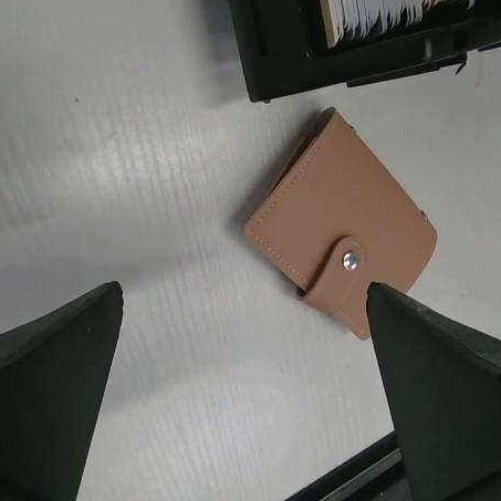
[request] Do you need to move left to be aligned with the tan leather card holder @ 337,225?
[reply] No
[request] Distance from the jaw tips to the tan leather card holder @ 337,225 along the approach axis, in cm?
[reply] 5.9 cm
